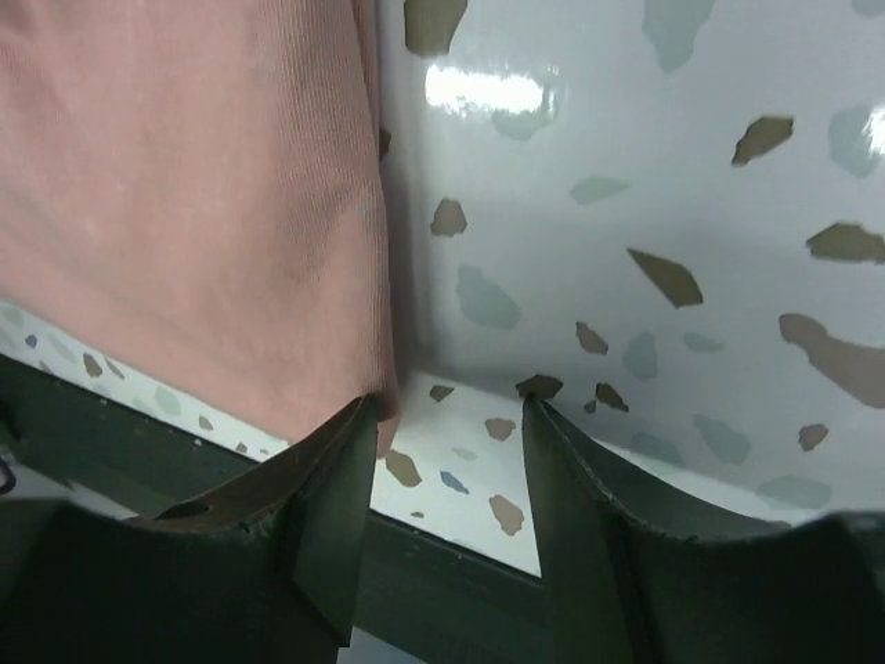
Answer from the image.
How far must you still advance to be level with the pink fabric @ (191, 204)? 2.7cm
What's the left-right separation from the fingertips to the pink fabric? 6.2cm left
